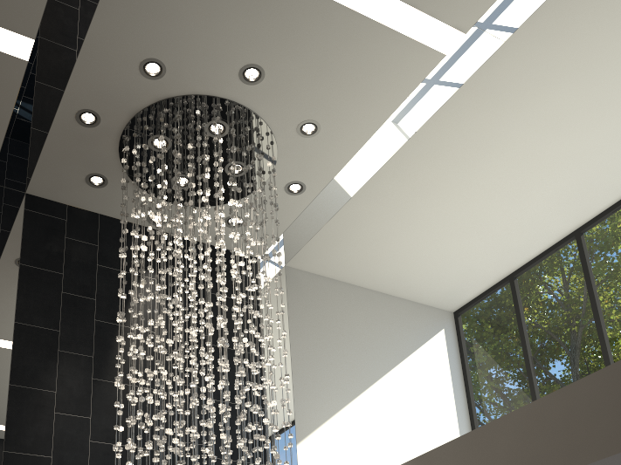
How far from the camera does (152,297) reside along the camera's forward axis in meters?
5.31

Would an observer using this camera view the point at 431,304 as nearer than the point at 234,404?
No

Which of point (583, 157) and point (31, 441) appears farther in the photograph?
point (583, 157)

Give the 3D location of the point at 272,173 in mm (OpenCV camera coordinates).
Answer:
(-329, -486, 6830)

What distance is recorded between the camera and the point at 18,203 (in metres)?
6.65

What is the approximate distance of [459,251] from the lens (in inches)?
316

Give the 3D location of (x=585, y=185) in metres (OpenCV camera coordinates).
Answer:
(2.48, -0.38, 7.32)

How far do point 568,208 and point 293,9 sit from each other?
349 cm

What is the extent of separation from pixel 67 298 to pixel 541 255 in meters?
4.80

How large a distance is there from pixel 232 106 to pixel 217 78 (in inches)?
11.1

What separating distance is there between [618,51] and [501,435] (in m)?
3.03

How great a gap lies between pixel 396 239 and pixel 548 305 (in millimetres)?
1712

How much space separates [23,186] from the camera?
668 centimetres

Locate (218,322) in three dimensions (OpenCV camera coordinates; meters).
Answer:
(-0.67, 0.64, 5.53)

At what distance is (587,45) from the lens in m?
6.04

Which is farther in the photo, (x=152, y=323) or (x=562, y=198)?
(x=562, y=198)

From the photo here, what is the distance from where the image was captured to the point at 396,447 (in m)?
7.46

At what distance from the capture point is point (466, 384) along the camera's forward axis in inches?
334

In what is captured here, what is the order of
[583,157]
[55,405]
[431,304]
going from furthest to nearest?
[431,304] > [583,157] > [55,405]

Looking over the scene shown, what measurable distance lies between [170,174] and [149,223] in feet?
2.41

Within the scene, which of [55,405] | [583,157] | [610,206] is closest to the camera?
[55,405]

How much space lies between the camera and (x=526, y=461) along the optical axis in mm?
4509

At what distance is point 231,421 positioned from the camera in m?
6.58
